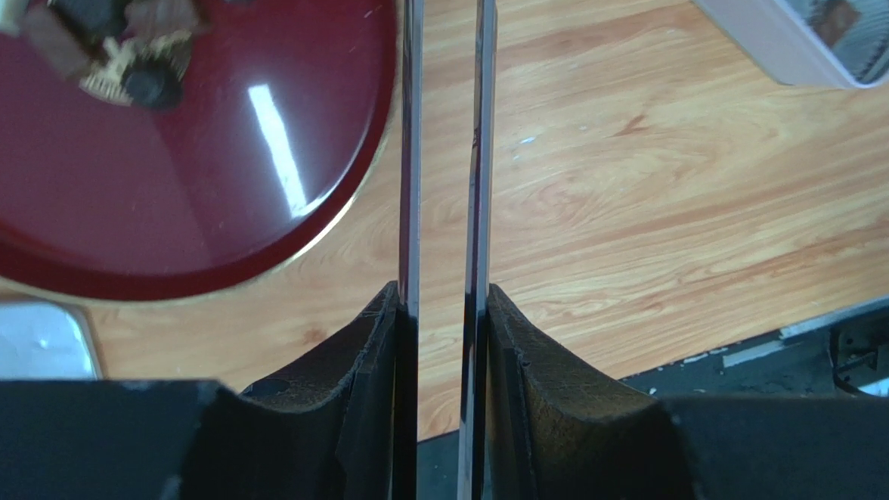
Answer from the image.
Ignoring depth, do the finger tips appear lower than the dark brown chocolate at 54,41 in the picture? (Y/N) Y.
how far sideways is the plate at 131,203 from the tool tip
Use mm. Taken left-right from the claw, the plate at 131,203 is located 191 mm left.
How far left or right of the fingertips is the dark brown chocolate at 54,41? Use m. The lateral move that lines the hand up with the dark brown chocolate at 54,41 is 0.200 m left.
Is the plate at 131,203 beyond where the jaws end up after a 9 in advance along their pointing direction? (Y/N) N
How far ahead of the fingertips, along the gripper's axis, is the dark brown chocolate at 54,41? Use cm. The remaining forward travel before the fingers are even with the dark brown chocolate at 54,41 is 15.0 cm.
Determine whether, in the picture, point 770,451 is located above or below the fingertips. Point 770,451 appears below the fingertips in the picture.
